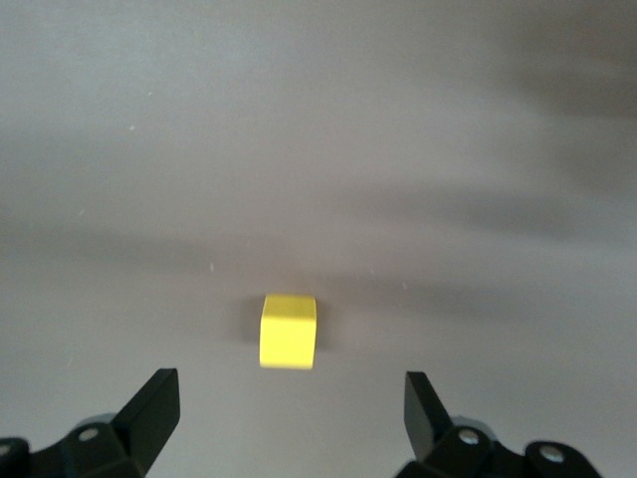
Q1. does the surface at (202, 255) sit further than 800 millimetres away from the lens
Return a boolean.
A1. False

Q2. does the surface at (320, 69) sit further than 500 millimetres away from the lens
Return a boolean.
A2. False

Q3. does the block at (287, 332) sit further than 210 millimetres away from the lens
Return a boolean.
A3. True

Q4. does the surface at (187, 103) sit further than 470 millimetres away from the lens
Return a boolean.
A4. False

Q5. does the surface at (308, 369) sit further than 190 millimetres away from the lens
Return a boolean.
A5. True

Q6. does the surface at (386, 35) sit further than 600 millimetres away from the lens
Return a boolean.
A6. False

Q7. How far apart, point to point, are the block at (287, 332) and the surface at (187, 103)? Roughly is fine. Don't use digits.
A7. Two hundred eighteen millimetres

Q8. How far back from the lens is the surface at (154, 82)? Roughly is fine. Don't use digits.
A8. Three hundred twenty-four millimetres

